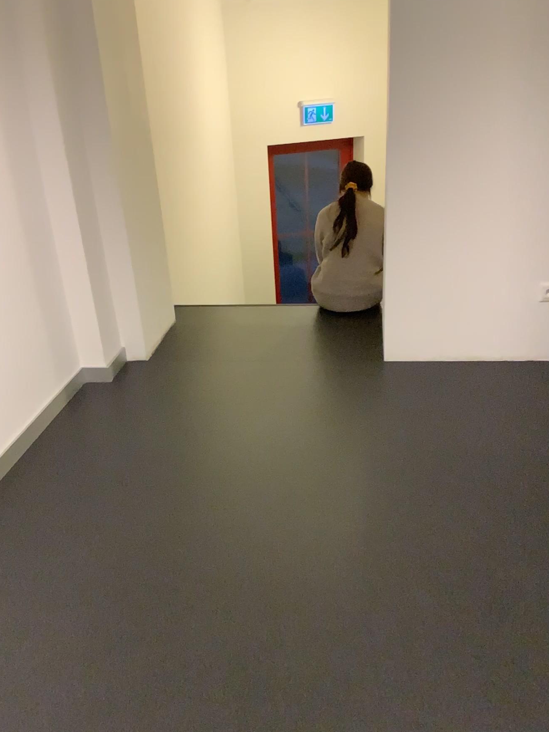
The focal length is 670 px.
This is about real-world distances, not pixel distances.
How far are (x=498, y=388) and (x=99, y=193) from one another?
2.03 meters

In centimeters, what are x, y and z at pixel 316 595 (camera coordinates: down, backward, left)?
(65, -189, -12)

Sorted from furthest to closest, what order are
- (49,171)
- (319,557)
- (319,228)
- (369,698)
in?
(319,228) > (49,171) > (319,557) > (369,698)

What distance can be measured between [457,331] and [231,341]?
120cm

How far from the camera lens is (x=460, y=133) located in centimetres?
283

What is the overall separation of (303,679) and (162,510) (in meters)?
0.84

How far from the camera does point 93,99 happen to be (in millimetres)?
3006

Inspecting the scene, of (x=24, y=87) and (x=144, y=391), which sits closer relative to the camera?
(x=24, y=87)

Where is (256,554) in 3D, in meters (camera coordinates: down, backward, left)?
(0.58, -2.06, 0.05)

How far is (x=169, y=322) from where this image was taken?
152 inches

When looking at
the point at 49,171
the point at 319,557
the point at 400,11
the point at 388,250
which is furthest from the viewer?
the point at 388,250

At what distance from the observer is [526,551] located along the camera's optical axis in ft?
6.62

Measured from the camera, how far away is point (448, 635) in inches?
68.4

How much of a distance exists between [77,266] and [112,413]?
0.69 meters

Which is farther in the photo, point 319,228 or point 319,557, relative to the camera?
point 319,228

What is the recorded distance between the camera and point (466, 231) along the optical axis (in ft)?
9.85

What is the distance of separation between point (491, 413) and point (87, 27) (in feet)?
7.86

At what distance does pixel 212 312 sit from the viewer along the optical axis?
411 centimetres

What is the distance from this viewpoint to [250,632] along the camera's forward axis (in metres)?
1.77

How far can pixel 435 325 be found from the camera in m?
3.20

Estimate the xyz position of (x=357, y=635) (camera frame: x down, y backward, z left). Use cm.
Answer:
(71, -175, -22)

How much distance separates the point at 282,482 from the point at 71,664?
0.96m

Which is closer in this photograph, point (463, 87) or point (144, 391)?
point (463, 87)
